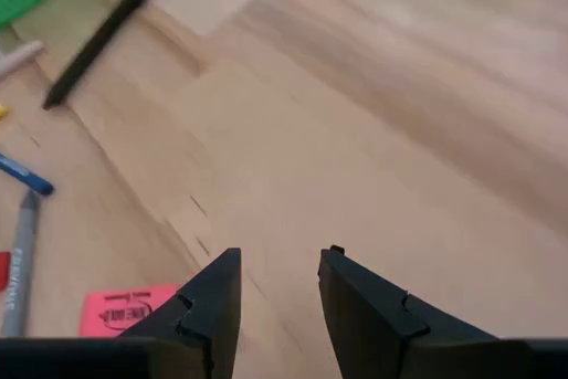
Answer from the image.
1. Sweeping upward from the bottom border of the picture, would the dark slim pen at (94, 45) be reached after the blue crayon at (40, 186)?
yes
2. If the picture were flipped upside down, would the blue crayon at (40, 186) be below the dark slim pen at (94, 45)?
no
